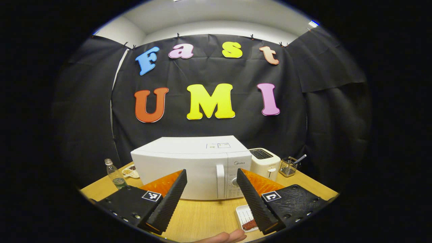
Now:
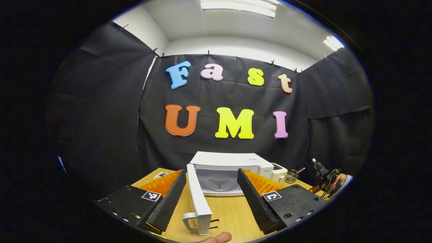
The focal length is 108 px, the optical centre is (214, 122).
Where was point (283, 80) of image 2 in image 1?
[266, 52]
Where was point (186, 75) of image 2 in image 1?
[154, 59]
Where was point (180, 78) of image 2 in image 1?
[148, 64]
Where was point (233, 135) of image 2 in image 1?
[208, 115]
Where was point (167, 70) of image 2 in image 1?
[136, 59]
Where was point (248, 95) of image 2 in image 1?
[224, 68]
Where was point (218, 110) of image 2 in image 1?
[188, 88]
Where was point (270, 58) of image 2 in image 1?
[250, 33]
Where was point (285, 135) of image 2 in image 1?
[276, 111]
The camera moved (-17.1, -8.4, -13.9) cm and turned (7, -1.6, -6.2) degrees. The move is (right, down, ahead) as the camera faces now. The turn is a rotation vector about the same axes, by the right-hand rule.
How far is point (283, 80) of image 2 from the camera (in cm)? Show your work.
Match in image 1: (266, 52)
Lens distortion: too large to triangulate
Depth by eye ≈ 95.5 cm
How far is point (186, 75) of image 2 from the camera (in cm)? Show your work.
Match in image 1: (154, 59)
Lens distortion: too large to triangulate
Depth by eye ≈ 90.2 cm
